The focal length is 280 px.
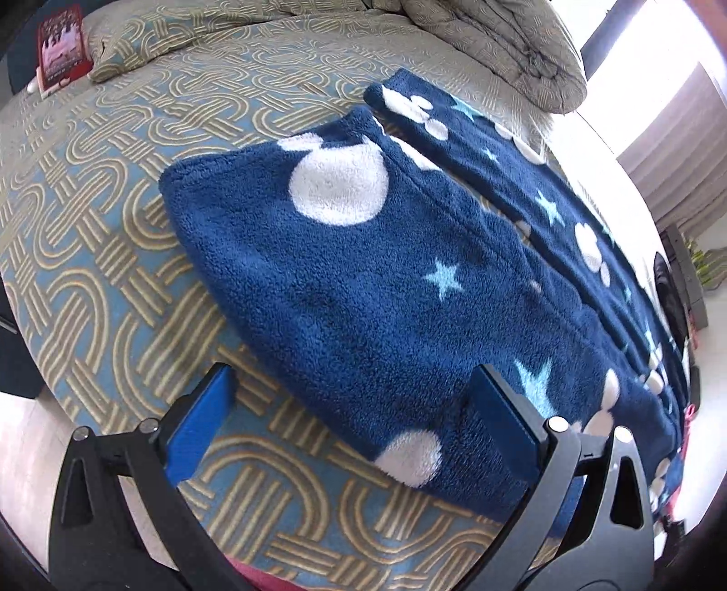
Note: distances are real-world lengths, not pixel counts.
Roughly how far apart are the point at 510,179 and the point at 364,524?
29.2cm

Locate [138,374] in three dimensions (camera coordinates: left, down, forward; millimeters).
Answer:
(93, 36, 93)

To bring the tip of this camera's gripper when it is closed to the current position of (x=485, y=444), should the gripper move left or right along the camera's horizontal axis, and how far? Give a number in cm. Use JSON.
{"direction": "right", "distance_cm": 6.0}

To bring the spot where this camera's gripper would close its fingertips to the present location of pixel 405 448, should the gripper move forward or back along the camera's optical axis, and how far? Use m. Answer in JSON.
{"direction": "back", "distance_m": 0.032}

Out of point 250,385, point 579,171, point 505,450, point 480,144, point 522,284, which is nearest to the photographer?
point 505,450

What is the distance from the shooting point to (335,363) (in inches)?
4.20

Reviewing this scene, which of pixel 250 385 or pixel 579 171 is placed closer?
pixel 250 385

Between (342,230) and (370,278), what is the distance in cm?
2.9

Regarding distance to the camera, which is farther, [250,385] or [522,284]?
[522,284]

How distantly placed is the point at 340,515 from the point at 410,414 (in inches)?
2.24

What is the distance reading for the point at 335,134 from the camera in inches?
6.33

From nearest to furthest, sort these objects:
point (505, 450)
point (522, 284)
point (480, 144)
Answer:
point (505, 450)
point (522, 284)
point (480, 144)

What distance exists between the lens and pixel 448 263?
15.1cm

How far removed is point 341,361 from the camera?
108 mm

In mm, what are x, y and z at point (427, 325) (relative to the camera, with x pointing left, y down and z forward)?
(-36, 16, 129)

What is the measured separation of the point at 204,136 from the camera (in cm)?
15.9

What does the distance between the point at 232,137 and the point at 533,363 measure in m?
0.247

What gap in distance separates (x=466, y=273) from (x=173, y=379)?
0.158 meters

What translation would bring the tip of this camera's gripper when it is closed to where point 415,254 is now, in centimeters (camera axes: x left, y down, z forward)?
(-3.5, -5.5, 1.8)

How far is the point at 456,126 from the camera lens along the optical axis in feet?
0.814

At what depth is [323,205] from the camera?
142 mm

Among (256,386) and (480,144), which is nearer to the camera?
(256,386)

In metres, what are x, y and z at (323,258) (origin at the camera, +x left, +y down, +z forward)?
(0.013, -0.015, 0.128)

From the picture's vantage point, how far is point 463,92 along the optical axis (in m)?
0.339

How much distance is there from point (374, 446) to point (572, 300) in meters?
0.183

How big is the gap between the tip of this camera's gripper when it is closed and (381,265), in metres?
0.050

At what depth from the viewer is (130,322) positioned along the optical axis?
0.099 m
